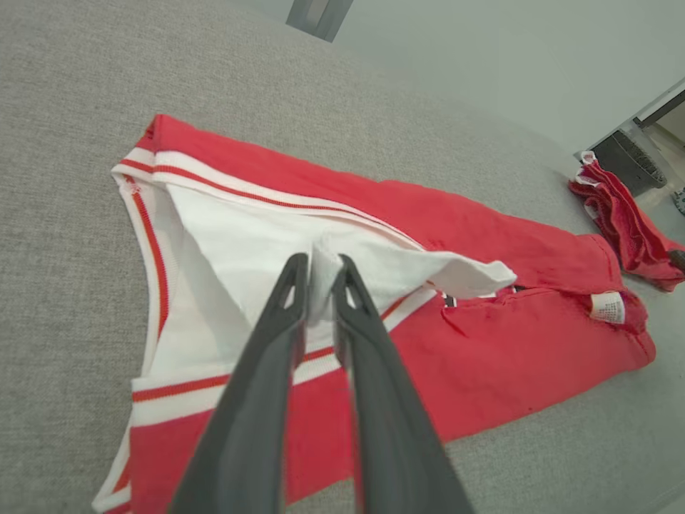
1. depth from camera for pixel x=66, y=18
Tell me briefly.
In camera coordinates, pixel x=66, y=18 has a depth of 19.2cm.
2. depth from camera for pixel x=63, y=121
Tell me briefly.
In camera coordinates, pixel x=63, y=121 has a depth of 15.9cm.
3. depth from camera for pixel x=579, y=280
Tell me briefly.
In camera coordinates, pixel x=579, y=280 has a depth of 30.8cm.
4. depth from camera for pixel x=663, y=29
Tell me briefly.
In camera coordinates, pixel x=663, y=29 has a depth of 79.3cm.
5. depth from camera for pixel x=85, y=390
Tell me briefly.
In camera coordinates, pixel x=85, y=390 has a depth of 12.1cm.
6. depth from camera for pixel x=281, y=213
Tell me briefly.
In camera coordinates, pixel x=281, y=213 has a depth of 17.4cm.
